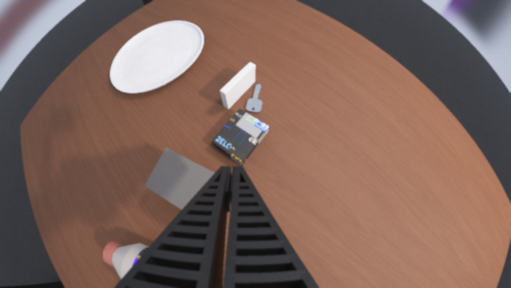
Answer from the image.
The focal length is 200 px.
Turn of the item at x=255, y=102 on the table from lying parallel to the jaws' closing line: 78 degrees
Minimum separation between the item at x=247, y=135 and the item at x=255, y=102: 0.9 cm
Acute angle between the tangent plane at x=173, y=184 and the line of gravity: 90 degrees
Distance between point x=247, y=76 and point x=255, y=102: 3.8 cm
